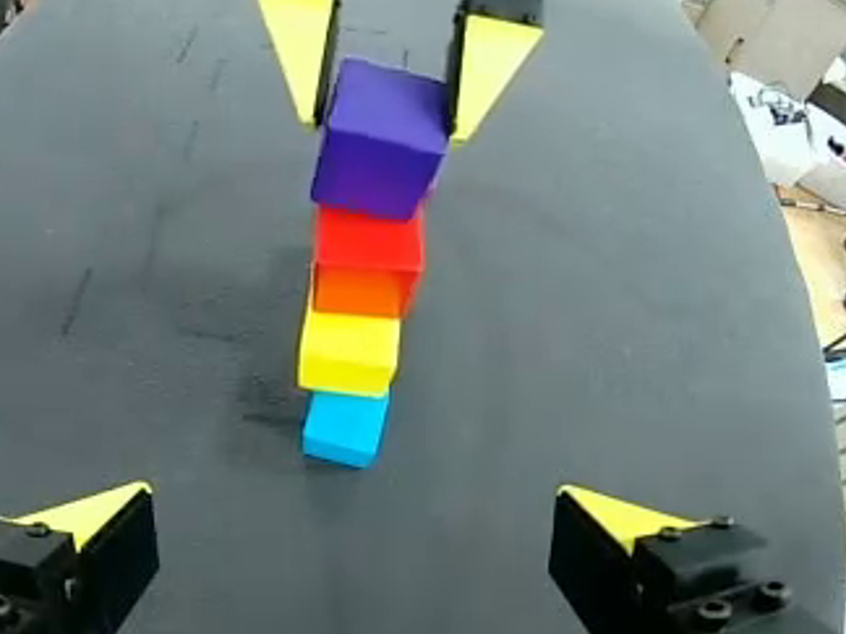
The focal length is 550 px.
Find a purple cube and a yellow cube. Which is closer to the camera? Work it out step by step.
Purple cube: pixel (387, 136), depth ~ 13.6 cm
Yellow cube: pixel (345, 353), depth ~ 17.1 cm
Comparison: 13.6 < 17.1
Closer: purple cube
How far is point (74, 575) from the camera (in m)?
0.068
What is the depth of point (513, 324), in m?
0.286
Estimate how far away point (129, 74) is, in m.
0.351
